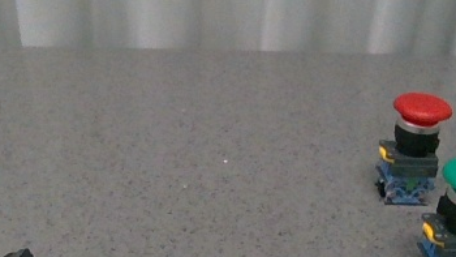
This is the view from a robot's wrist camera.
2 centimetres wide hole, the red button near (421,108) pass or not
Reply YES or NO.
NO.
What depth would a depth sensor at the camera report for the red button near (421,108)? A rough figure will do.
The camera is 35 centimetres from the red button near (421,108).
